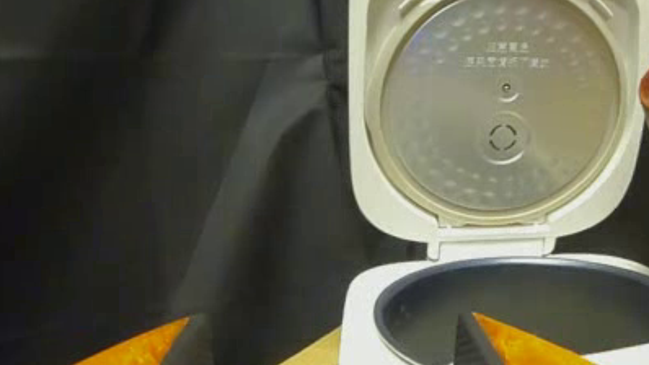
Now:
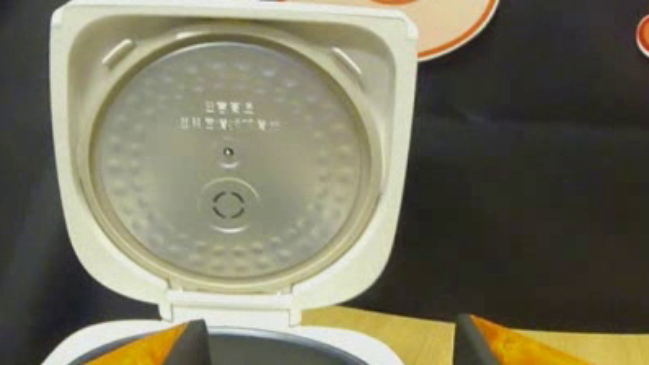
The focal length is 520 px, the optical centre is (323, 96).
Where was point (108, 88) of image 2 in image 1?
[401, 33]
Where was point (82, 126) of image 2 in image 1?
[375, 70]
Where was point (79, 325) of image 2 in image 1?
[263, 302]
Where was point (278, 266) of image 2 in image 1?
[538, 196]
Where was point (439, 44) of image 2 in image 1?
hidden
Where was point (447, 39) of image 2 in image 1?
hidden
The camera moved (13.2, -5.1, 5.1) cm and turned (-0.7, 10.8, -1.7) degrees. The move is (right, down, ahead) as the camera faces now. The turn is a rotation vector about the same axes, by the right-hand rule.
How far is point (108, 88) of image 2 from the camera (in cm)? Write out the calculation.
Same point in image 1: (401, 33)
Lens distortion: too large to triangulate
Depth by eye ≈ 32.9 cm
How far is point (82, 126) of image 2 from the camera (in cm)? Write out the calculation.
Same point in image 1: (375, 70)
Lens distortion: too large to triangulate
Depth by eye ≈ 33.2 cm
